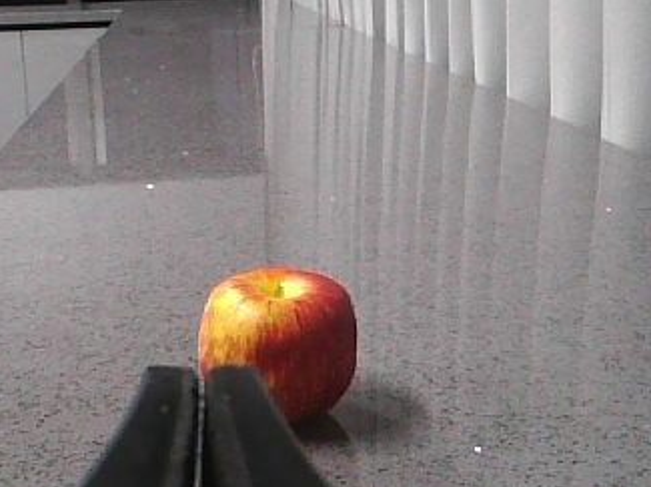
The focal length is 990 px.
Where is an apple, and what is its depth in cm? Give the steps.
Location: (277, 337)
Edge pixels: (209, 298), (355, 371)
Span in the image = √((355 − 209)² + (371 − 298)²) = 163 px
True span ≈ 7.1 cm
Depth = focal length × true span ÷ span in the image = 990 × 7.1 ÷ 163 = 43.1 cm
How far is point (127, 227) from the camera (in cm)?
78.8
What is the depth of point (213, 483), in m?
0.101
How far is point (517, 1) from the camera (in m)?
1.276
